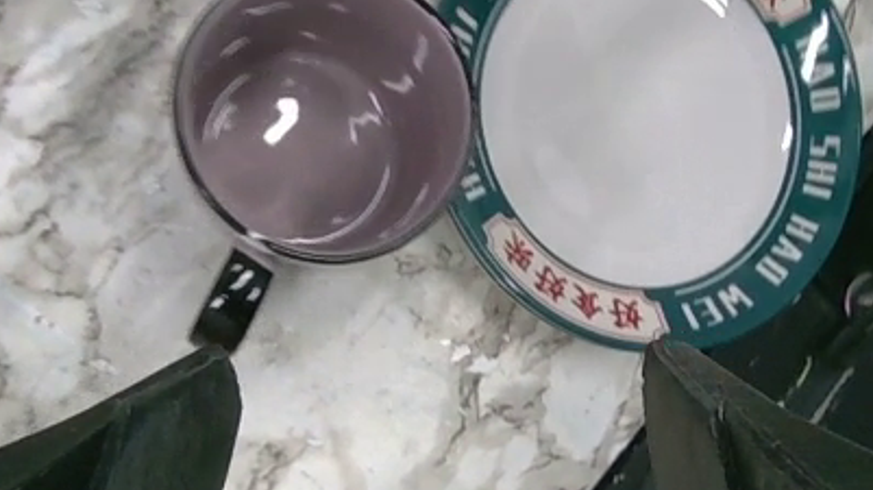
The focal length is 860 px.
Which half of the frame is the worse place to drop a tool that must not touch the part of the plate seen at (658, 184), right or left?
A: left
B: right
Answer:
B
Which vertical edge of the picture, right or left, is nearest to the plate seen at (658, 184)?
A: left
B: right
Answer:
B
